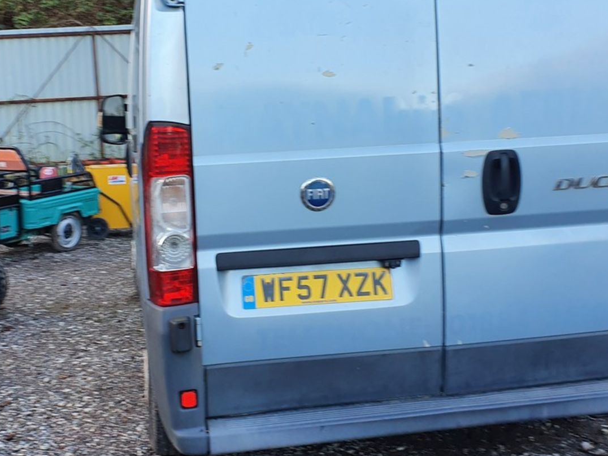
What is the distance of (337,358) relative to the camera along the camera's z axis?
3027 mm

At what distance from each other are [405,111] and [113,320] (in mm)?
4010

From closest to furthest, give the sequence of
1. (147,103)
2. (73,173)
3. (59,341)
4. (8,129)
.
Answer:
(147,103)
(59,341)
(73,173)
(8,129)

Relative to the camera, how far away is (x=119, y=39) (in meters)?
13.9

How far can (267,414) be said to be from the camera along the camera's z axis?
302 cm

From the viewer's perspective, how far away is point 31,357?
535cm

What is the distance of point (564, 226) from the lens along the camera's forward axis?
125 inches

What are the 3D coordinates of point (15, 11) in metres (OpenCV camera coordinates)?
(-5.88, -4.41, 15.19)

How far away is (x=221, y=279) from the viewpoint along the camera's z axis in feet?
9.43

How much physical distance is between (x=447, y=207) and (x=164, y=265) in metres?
1.10

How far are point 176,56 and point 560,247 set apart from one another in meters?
1.66

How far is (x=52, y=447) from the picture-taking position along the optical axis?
3909 millimetres

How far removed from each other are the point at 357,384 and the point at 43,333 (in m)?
3.61

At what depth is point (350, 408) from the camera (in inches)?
121

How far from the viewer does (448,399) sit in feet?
10.4

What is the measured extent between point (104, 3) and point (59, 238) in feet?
27.1

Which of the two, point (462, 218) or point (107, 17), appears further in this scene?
point (107, 17)

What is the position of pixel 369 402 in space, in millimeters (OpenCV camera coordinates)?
(248, 675, 3115)

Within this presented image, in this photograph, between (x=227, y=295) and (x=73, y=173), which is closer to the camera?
(x=227, y=295)

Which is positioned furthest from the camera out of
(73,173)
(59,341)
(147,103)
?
(73,173)

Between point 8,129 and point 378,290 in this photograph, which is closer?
point 378,290

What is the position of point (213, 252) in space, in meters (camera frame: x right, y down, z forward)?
(-0.33, 0.09, 2.85)

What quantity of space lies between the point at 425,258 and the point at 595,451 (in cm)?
158
